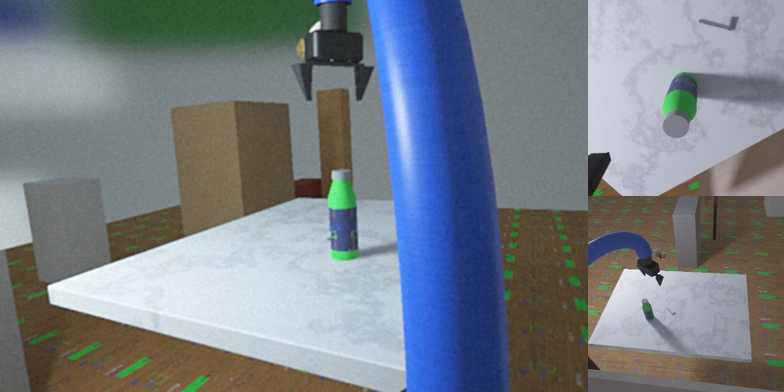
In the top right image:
Prompt: farther from camera: point column 745, row 13 or the bottle seen at column 679, row 104?
Response: point column 745, row 13

Prompt: Can you tell if the hex key seen at column 717, row 25 is more than 20 centimetres away from the camera?
Response: yes

Prompt: how far is it the hex key seen at column 717, row 25 to the bottle seen at column 679, row 104
A rough figure will do.
Response: 15 centimetres

Prompt: What's the z-distance of point column 749, row 62 from the camera? A rough figure will do.
Response: 34 centimetres

Prompt: Give me the range from the camera to point column 758, row 123. A rough figure will do.
Response: 39 centimetres

Prompt: What's the length of the vector from point column 745, row 13 to point column 767, row 117? A rough figure will do.
Response: 19 centimetres

Prompt: What's the camera depth reading for point column 767, row 117? A rough figure will do.
Response: 38 centimetres

